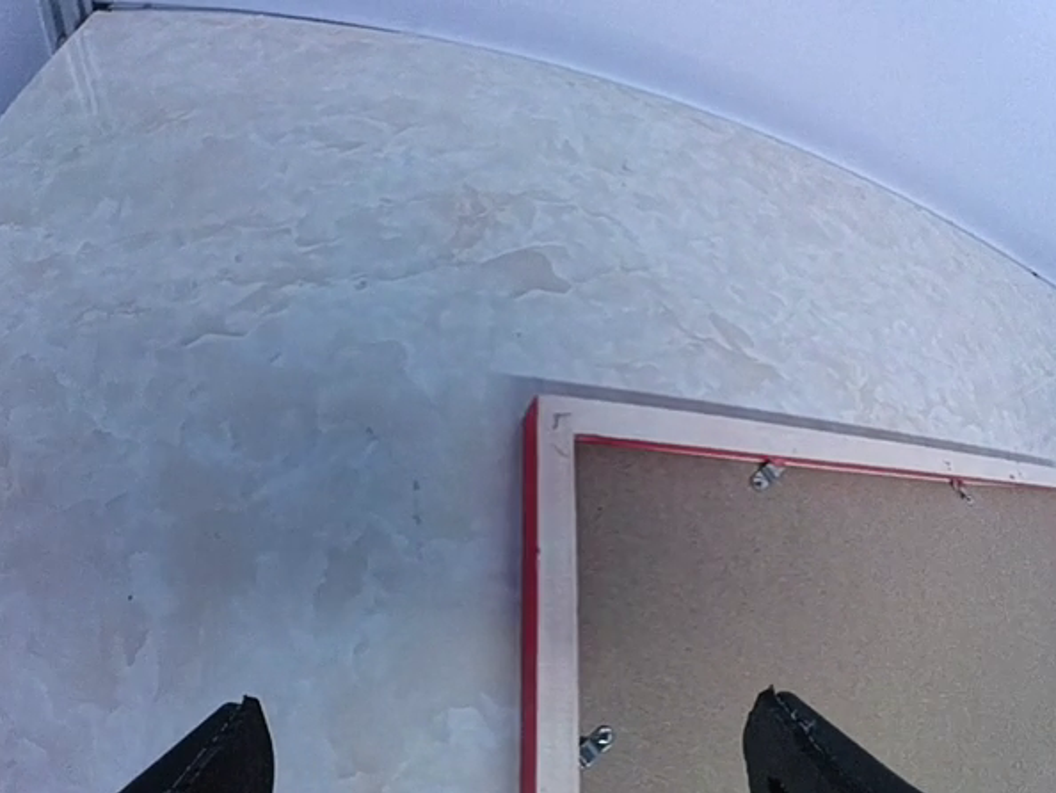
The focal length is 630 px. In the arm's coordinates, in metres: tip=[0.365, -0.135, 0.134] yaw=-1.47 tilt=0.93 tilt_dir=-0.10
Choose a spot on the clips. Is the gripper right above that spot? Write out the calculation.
Clips: pixel (596, 742)
Where the gripper would land: (416, 723)
Error right in the image ≈ 0.063 m
Error up in the image ≈ -0.008 m
Image right, in the arm's axes = (cos(yaw), sin(yaw)) = (cos(-1.47), sin(-1.47)) = (0.101, -0.995)
Image up, in the arm's axes = (-sin(yaw), cos(yaw)) = (0.995, 0.101)
Move = error right · image right + error up · image up = 0.063 · (0.101, -0.995) + (-0.008) · (0.995, 0.101) = (-0.002, -0.063) m
New position = tip + move = (0.365, -0.135) + (-0.002, -0.063) = (0.363, -0.198) m
Length of the move = √((-0.002)² + (-0.063)²) = 0.063 m
Lined up (within 0.02 m)? 0.063 ≥ 0.02, so no
